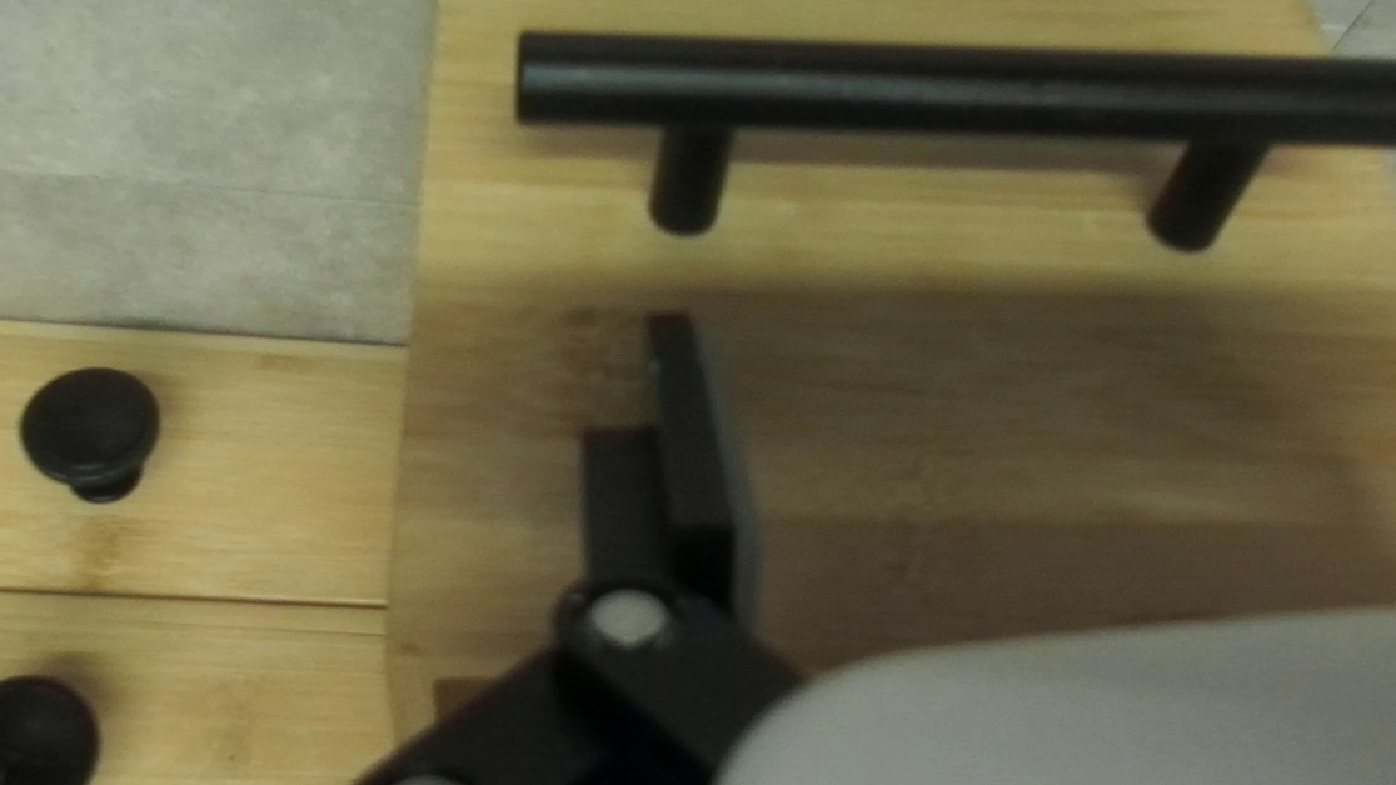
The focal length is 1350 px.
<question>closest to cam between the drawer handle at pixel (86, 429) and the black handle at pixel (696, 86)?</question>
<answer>black handle</answer>
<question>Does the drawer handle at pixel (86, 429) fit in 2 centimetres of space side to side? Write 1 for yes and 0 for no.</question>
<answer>0</answer>
